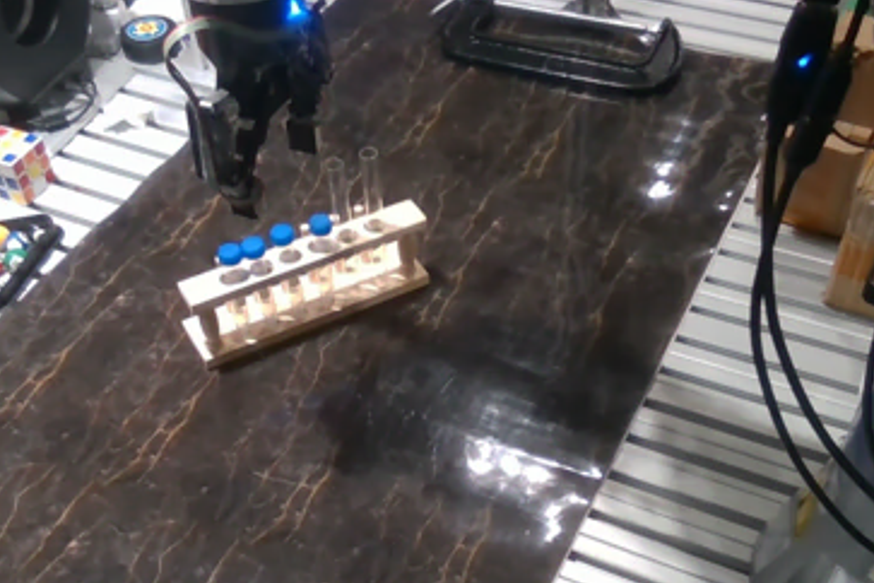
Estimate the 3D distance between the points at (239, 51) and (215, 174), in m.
0.09
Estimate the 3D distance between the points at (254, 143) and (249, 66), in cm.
5.6
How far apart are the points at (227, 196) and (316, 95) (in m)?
0.11
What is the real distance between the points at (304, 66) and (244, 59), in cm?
12.2
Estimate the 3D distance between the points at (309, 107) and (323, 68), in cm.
3.0
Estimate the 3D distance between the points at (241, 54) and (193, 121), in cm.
5.4
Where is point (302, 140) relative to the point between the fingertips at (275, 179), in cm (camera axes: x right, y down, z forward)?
1.8, -3.4, 2.0
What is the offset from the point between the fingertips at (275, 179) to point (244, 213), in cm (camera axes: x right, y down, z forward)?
-1.8, 3.2, -3.8
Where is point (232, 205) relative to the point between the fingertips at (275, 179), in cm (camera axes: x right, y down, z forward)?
-2.6, 2.7, -3.9
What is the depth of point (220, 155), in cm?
73.9
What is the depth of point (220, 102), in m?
0.73
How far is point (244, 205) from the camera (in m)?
0.80
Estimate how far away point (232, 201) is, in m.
0.79
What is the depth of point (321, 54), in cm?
81.2
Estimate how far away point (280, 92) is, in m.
0.78
